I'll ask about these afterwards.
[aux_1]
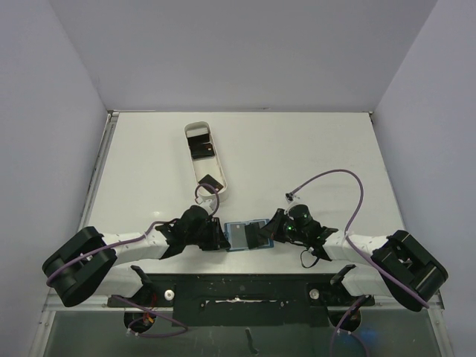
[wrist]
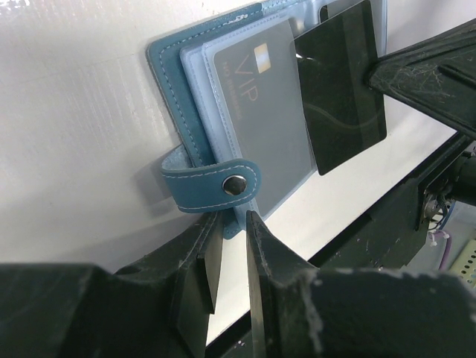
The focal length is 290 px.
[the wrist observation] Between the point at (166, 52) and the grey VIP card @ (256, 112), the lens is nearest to the point at (166, 52).
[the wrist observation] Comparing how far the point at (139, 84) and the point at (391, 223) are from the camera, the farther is the point at (391, 223).
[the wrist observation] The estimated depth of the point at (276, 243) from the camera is 0.097m.
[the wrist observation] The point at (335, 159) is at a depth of 0.190m.
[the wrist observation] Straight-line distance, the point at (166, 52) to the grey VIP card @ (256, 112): 0.050m.
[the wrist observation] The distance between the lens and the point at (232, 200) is 0.127m.
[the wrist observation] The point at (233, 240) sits 0.172m from the camera.
